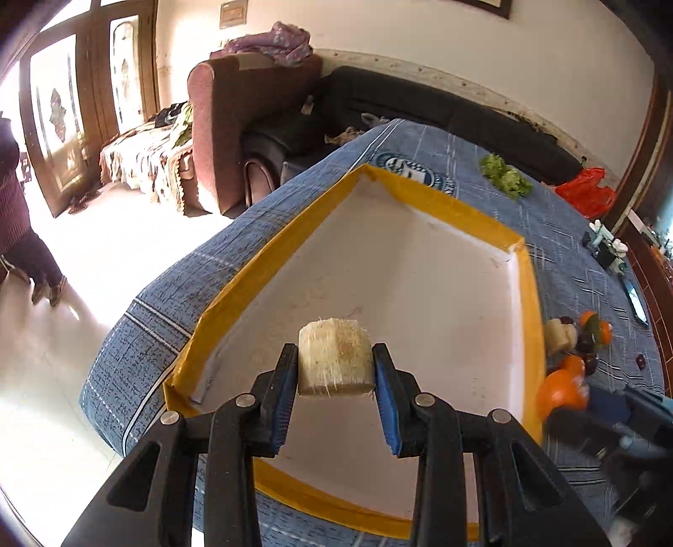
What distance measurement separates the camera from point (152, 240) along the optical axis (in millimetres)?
1234

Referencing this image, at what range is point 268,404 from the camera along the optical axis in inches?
2.95

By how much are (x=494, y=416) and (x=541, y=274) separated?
33.2cm

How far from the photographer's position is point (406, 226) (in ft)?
0.935

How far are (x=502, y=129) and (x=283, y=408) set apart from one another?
1660 millimetres

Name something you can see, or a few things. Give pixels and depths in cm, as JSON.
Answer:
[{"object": "yellow-rimmed white tray", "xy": [527, 319], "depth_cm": 19.0}]

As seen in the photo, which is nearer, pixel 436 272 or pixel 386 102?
pixel 436 272

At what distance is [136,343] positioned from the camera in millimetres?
145

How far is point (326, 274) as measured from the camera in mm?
220

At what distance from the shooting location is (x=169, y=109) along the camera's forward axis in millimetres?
1509

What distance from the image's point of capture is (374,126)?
1251mm

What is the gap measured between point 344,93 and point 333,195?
57.59 inches

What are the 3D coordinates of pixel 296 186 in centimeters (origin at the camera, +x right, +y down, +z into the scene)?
(-4.9, -12.1, 30.6)

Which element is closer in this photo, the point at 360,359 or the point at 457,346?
the point at 360,359

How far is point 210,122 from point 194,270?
43.86 inches

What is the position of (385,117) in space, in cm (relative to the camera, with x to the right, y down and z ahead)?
(29.1, -97.1, 127.3)

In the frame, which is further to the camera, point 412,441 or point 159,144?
point 159,144

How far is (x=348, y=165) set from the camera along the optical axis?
35.8cm
